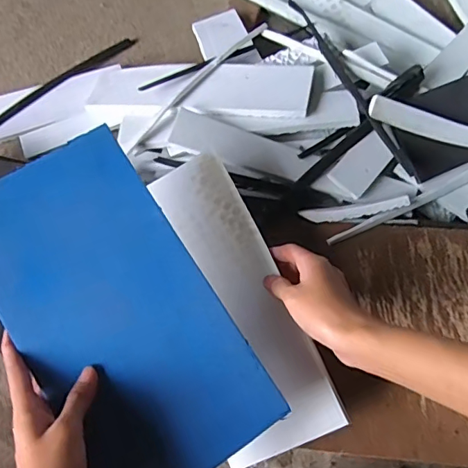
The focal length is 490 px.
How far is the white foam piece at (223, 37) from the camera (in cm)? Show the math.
Endpoints: (198, 44), (245, 26)
Physical size: about 6.8 cm
Apparent size = sqrt((245 - 198)^2 + (44 - 26)^2) = 50 px
Depth = focal length * physical size / apparent size = 490 * 6.8 / 50 = 66.6 cm
